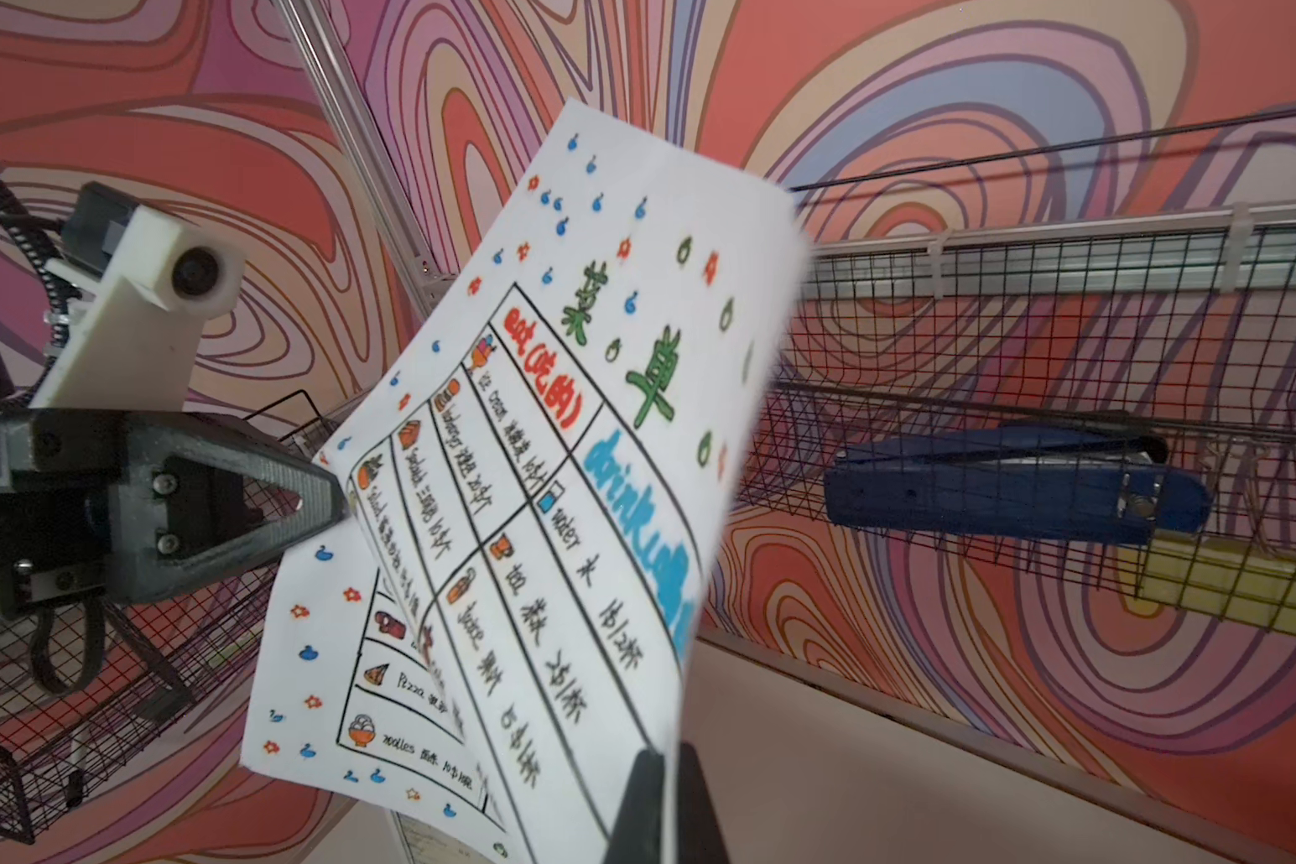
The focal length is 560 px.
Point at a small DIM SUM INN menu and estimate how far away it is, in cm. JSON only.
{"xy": [478, 632], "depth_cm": 15.3}
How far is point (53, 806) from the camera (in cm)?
44.8
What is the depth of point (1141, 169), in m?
0.316
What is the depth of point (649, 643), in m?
0.113
